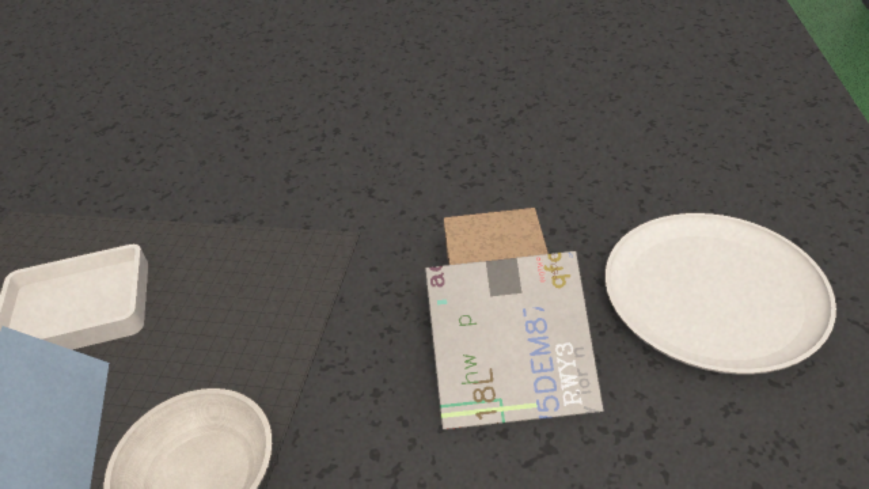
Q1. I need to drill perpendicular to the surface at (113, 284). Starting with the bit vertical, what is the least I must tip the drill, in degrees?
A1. 0°

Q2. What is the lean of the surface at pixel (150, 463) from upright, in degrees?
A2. 45°

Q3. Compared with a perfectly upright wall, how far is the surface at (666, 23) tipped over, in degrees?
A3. 90°

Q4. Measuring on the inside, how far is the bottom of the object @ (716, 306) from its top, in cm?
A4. 0.8 centimetres

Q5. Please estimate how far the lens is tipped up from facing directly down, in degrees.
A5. 47°

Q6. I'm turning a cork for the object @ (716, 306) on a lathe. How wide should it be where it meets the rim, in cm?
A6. 12.7 centimetres

